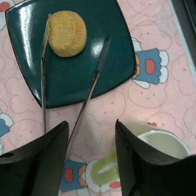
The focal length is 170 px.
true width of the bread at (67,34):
2.2 inches
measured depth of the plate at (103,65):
10.8 inches
